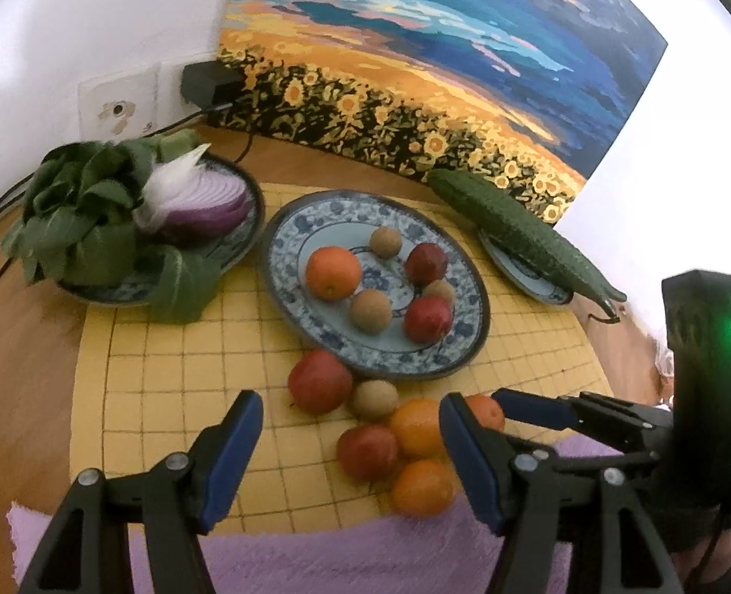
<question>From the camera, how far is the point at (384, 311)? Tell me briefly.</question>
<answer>It's about 19.5 cm away.</answer>
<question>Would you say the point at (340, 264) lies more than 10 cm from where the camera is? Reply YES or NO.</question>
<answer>YES</answer>
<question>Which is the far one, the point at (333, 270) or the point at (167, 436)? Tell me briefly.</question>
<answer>The point at (333, 270) is farther.</answer>
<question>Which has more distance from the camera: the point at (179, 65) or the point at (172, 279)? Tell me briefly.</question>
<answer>the point at (179, 65)</answer>
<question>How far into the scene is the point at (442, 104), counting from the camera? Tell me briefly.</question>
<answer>About 31.2 cm from the camera.</answer>
